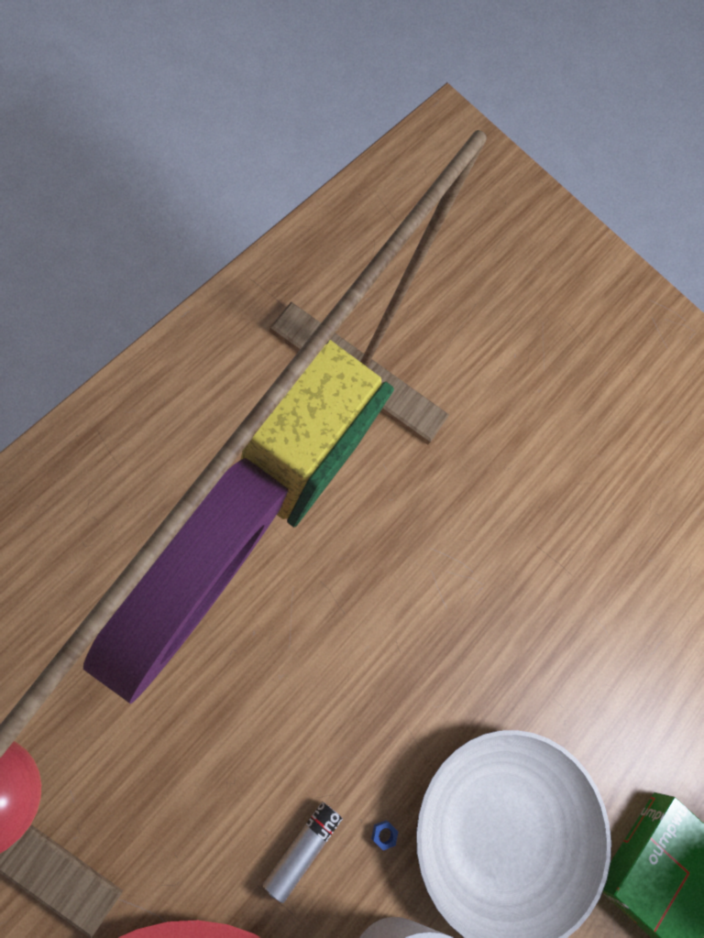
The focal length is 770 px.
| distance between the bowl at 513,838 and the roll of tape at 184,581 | 39.3 centimeters |
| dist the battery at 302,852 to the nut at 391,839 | 6.6 centimeters |
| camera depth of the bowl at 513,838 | 55.6 centimeters |
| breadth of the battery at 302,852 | 1.7 centimeters |
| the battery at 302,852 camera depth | 51.4 centimeters |
